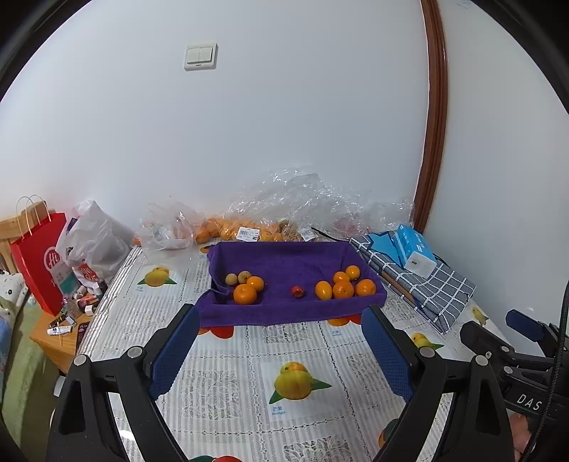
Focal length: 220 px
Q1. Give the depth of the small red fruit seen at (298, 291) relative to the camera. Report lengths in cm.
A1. Roughly 39.8 cm.

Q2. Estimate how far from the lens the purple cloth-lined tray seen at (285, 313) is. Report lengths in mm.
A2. About 346 mm.

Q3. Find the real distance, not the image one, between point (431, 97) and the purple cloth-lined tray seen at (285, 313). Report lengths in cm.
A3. It comes to 87.9 cm.

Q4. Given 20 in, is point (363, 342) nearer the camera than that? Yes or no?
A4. yes

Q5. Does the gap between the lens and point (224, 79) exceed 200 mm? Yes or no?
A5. yes

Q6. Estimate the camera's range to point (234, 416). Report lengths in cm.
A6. Roughly 20.5 cm.

